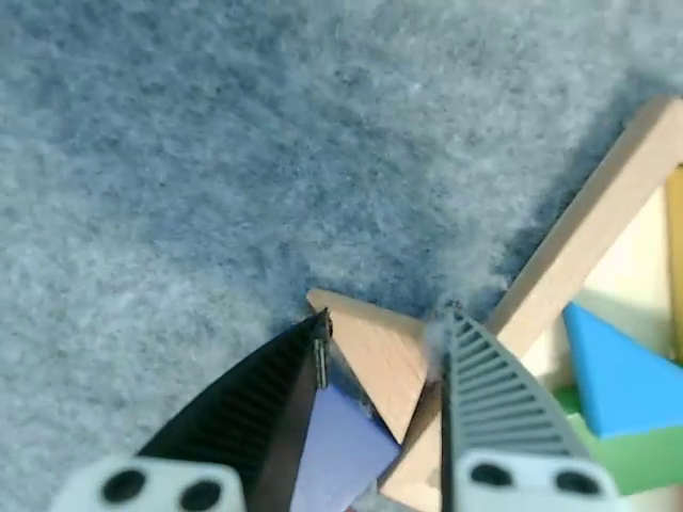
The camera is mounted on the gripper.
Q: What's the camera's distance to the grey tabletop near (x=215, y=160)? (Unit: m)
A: Roughly 0.113 m
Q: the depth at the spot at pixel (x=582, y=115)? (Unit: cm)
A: Roughly 11.0 cm
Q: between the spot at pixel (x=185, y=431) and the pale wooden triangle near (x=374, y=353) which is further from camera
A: The pale wooden triangle near (x=374, y=353)
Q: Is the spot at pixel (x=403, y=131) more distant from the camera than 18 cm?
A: No
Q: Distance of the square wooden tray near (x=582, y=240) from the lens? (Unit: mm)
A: Roughly 111 mm
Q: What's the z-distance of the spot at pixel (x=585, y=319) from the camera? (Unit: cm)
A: Roughly 11.6 cm
